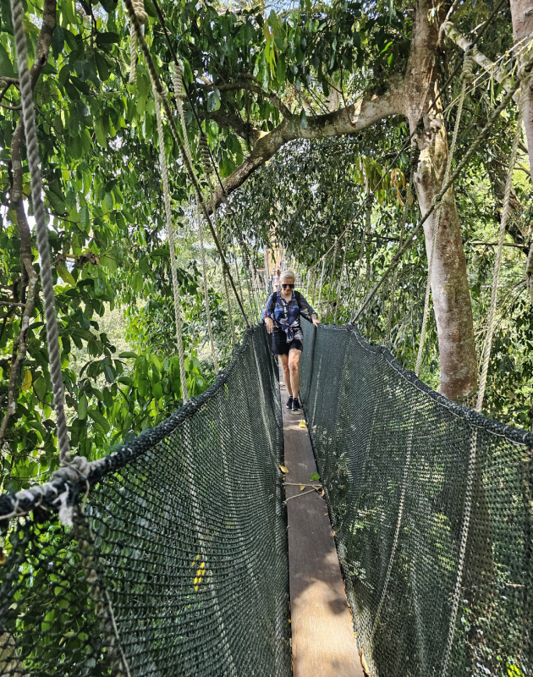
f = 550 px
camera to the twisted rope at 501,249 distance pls 2.92m
